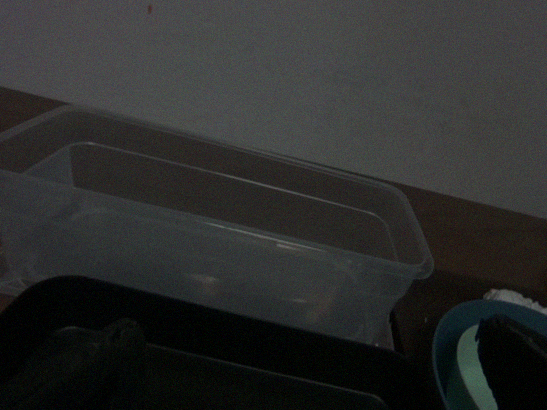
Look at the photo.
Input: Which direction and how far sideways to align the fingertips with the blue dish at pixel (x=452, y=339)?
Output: Right 0.112 m.
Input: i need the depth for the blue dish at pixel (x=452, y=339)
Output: About 0.285 m.
